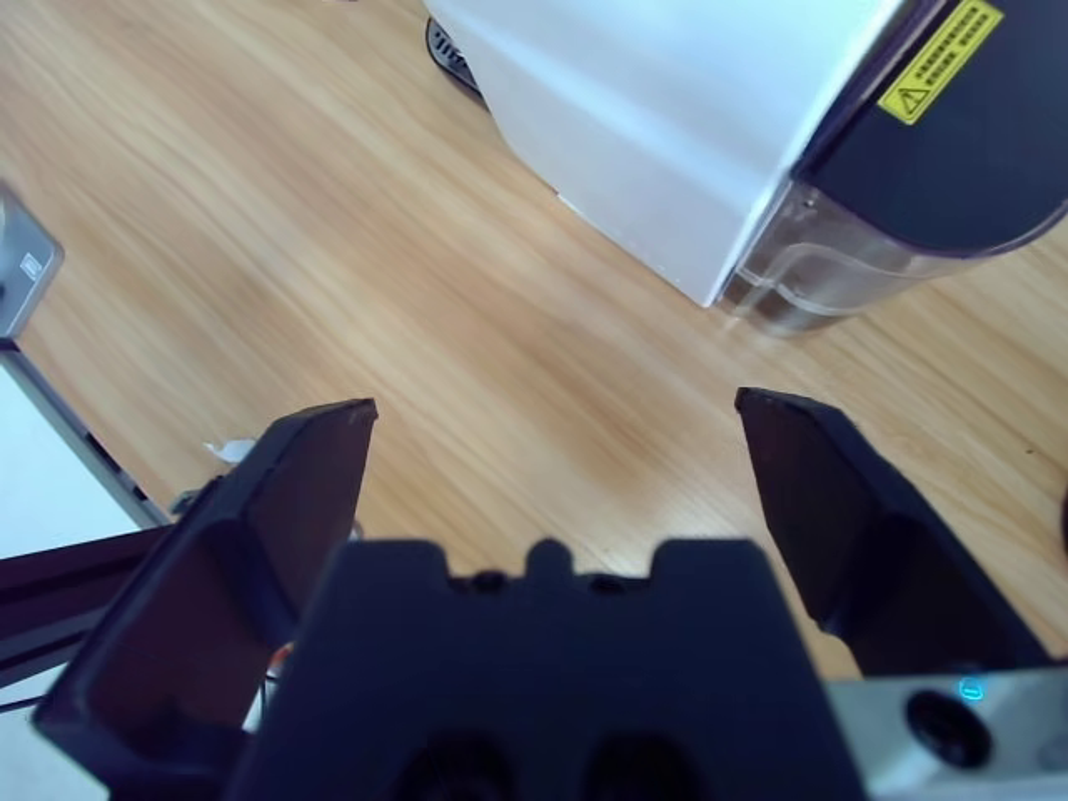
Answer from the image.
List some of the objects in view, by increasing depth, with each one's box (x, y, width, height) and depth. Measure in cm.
white and black machine: [426, 0, 642, 332], 15.1 cm
white plastic scrap: [204, 439, 53, 27], 37.6 cm

